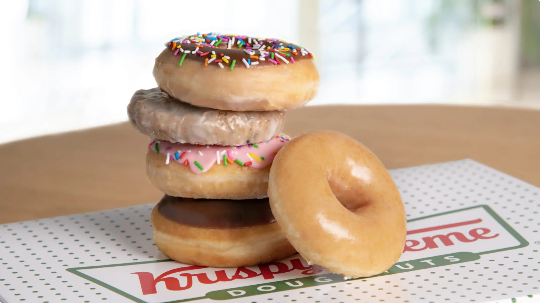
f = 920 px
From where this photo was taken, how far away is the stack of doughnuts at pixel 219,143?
50.3 cm from the camera.
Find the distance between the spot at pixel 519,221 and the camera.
Looks like 58.7 cm.
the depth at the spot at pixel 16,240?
The depth is 56.3 cm.
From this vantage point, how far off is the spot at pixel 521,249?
Its depth is about 54.2 cm.
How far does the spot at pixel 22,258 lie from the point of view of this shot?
The depth is 53.6 cm.
